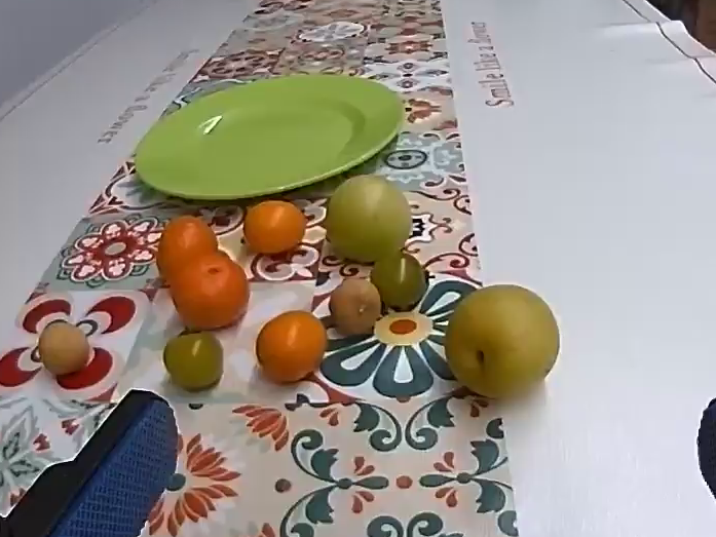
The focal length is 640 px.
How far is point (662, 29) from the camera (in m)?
0.714
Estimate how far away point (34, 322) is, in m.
0.325
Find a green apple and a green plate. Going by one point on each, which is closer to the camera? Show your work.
Green apple: at (500, 332), depth ≈ 25.2 cm
Green plate: at (266, 137), depth ≈ 50.4 cm
Compare the depths: 25.2 < 50.4
Closer to the camera: green apple
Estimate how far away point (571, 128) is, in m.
0.495
